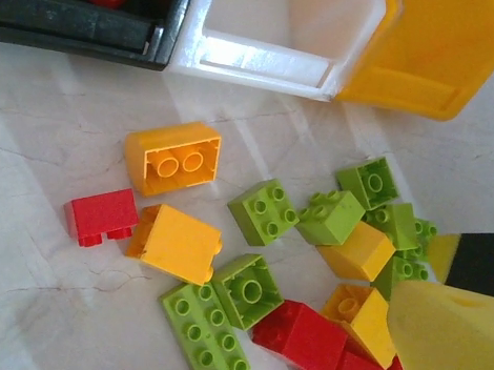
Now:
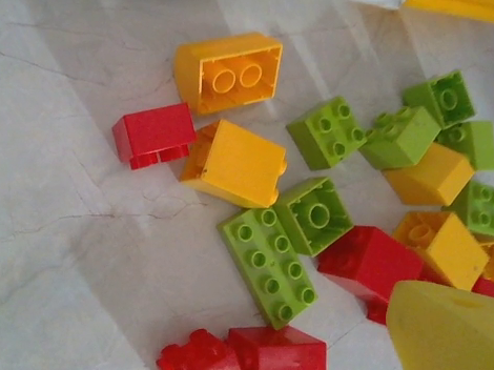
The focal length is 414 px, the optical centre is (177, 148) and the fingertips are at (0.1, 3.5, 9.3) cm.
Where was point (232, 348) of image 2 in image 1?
out of view
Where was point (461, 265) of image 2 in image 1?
[382, 339]
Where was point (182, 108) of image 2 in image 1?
[126, 194]
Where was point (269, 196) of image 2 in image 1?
[204, 274]
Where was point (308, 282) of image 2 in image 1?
[241, 353]
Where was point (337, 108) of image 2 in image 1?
[272, 191]
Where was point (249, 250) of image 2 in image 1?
[186, 323]
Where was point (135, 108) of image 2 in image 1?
[85, 189]
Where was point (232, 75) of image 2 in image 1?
[175, 162]
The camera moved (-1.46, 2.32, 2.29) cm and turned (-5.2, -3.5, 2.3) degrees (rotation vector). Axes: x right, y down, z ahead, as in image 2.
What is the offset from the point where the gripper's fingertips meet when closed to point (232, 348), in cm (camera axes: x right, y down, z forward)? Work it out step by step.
Match in image 1: out of view, so can't triangulate
Depth by eye ~ 20.8 cm
Right of the camera = (x - centre x) * depth / focal length = (232 - 177) * 20.8 / 414 = 2.8 cm
Down from the camera = (y - centre y) * depth / focal length = (348 - 148) * 20.8 / 414 = 10.0 cm
From the fingertips = (right, down, depth) - fingertips = (2.8, 10.0, 20.8) - (0.1, 3.5, 9.3) = (2.7, 6.5, 11.5) cm
Between the fingers? no
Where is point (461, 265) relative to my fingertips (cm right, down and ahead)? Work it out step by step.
Match in image 1: (382, 339)
Lens distortion: small
With the camera's turn undone = (382, 339) rotated by (5.2, 3.5, -2.3) degrees = (413, 292)
Disparity in x = 413 - 461 = -48 px
Pixels from centre = 413 - 177 = 236 px
Depth = (focal length * move right - pixels from centre * move ahead) / disparity = (414 * (-1.46) - 236 * 2.29) / (-48) = (-604.44 - 540.44) / (-48) = -1144.88 / (-48) = 23.9 cm
Right of the camera ~ 16.7 cm
Down from the camera ~ 6.8 cm
From the fingertips = (right, down, depth) - fingertips = (16.7, 6.8, 23.9) - (0.1, 3.5, 9.3) = (16.6, 3.3, 14.6) cm
Between the fingers? no
